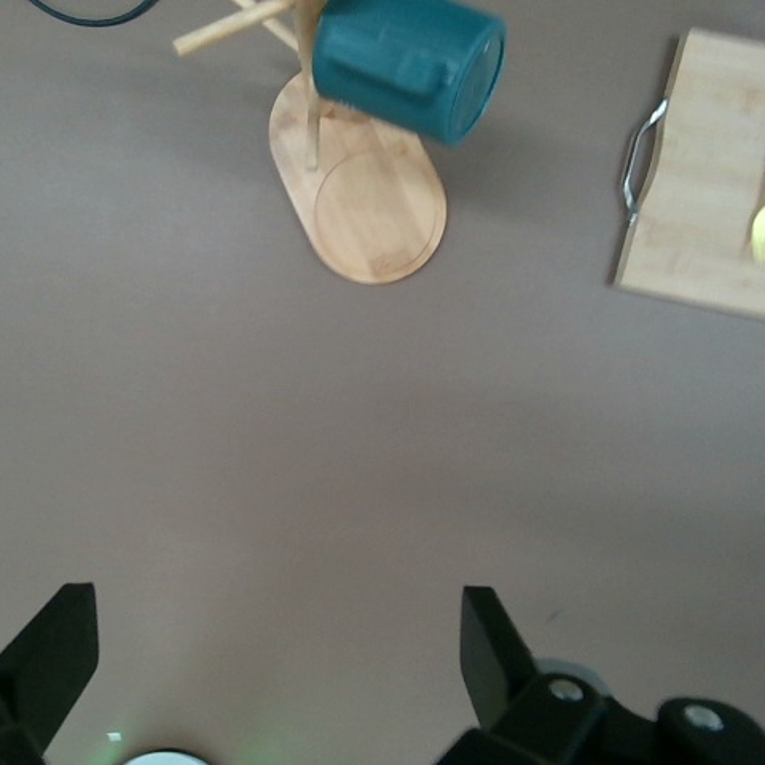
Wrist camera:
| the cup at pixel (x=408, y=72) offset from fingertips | Right by 6.2 cm, up by 22.6 cm, forward by 20.6 cm. |
